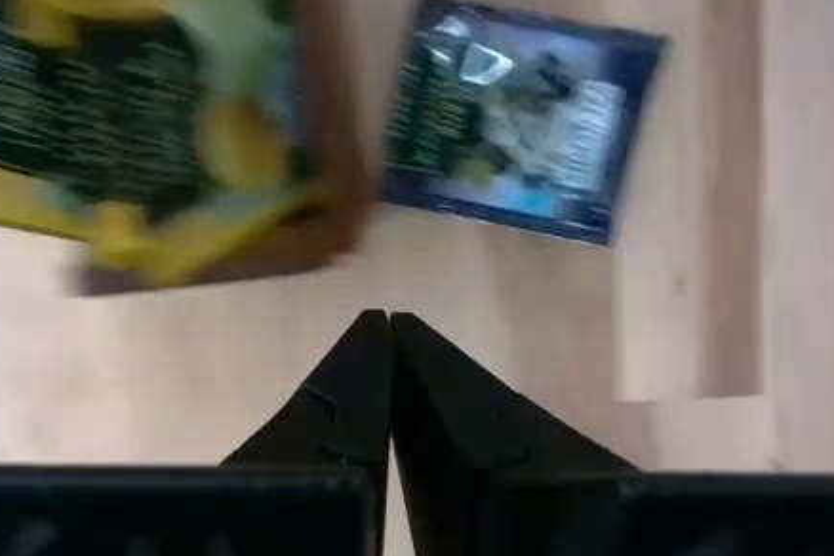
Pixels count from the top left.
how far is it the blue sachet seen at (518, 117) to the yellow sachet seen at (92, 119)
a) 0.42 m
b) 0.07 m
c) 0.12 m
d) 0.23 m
c
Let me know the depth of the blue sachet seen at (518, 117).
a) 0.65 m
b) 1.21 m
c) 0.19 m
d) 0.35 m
c
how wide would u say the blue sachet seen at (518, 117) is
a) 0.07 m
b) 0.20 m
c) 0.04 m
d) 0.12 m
a
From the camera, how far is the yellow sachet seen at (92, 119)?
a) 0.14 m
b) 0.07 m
a
